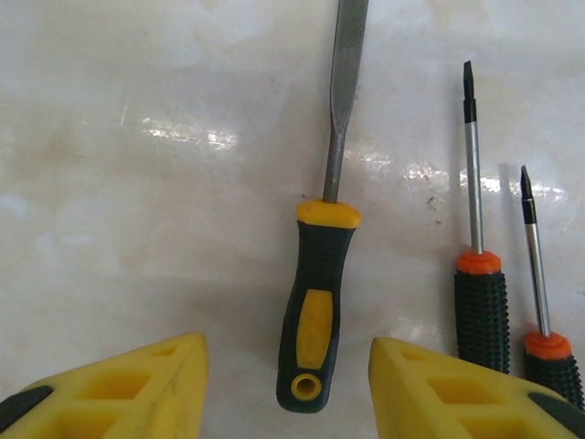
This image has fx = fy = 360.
depth of pixel <312, 154>
(Unit: mm)
It's about 99 mm away.
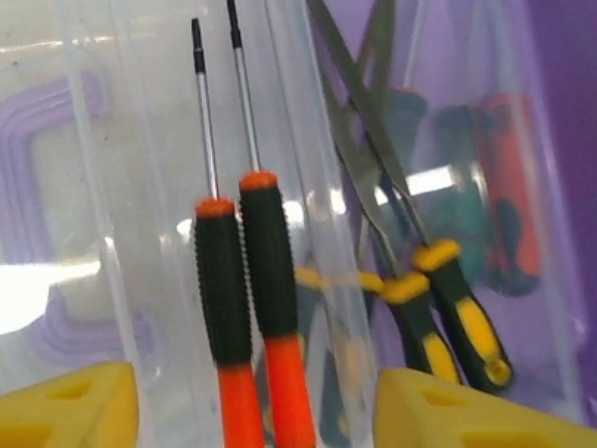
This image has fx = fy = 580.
depth of pixel <40, 152>
(Unit: mm)
It's about 251 mm away.
